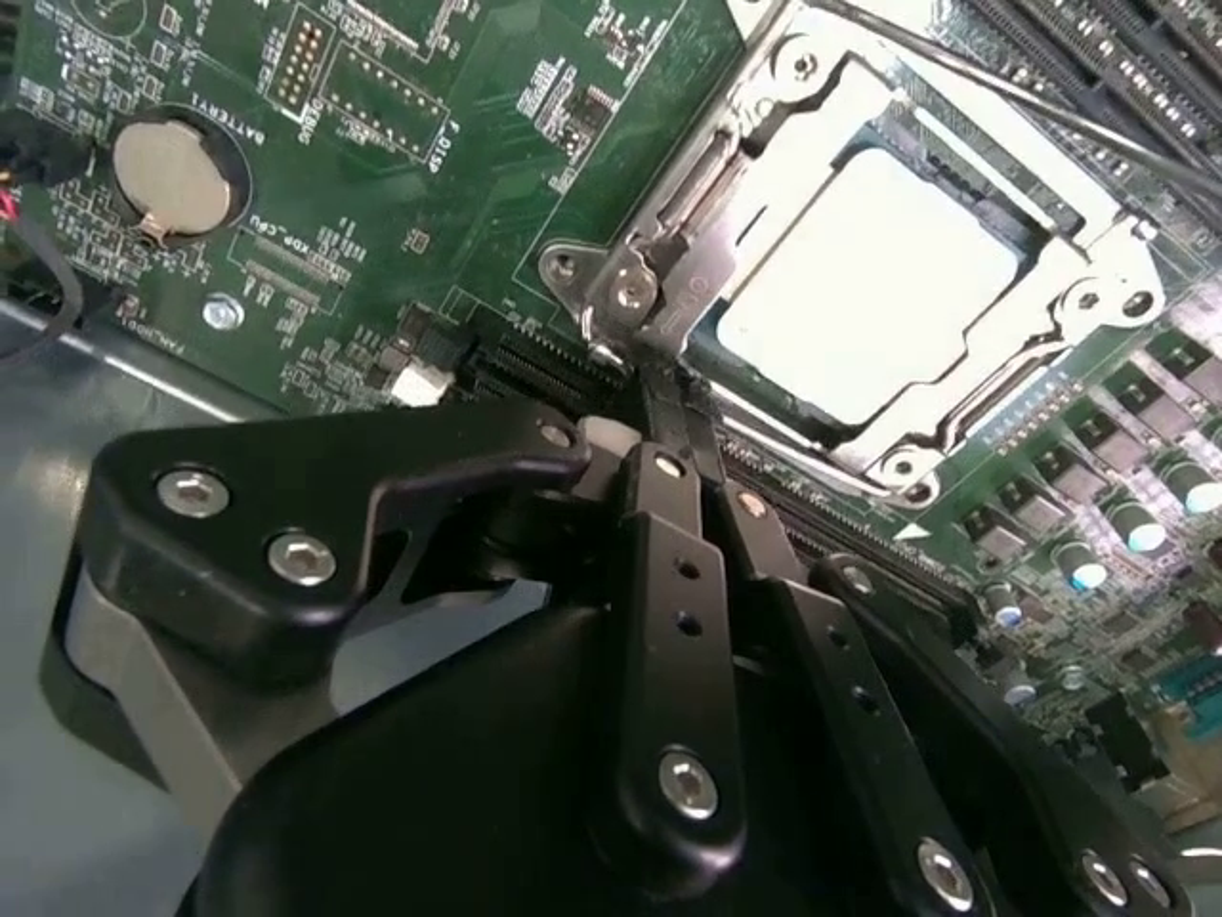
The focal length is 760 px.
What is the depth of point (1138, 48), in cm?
11.6
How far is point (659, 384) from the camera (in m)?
0.145
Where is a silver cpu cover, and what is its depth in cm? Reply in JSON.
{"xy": [875, 300], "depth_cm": 13.7}
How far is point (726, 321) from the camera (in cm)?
14.0
